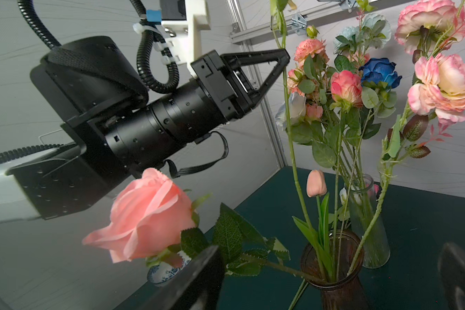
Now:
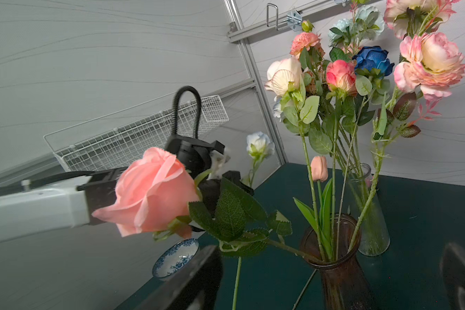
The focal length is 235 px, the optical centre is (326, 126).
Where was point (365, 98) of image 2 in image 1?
[371, 111]
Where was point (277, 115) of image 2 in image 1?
[279, 123]
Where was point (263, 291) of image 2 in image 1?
[260, 301]
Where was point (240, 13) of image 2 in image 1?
[244, 13]
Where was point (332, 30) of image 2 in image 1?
[337, 38]
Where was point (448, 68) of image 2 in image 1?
[463, 92]
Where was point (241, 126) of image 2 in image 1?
[240, 128]
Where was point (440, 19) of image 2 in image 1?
[454, 38]
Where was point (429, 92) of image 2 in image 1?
[445, 116]
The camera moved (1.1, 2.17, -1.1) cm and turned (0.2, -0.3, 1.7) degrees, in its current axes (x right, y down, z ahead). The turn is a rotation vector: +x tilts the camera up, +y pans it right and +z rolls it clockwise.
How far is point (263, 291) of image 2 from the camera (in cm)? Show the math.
In image 1: (260, 301)
Lens distortion: small, but non-square pixels can throw off triangulation
Estimated depth ≈ 55.9 cm
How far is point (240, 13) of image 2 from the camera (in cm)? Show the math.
In image 1: (244, 13)
Lens distortion: small, but non-square pixels can throw off triangulation
Estimated depth ≈ 100.1 cm
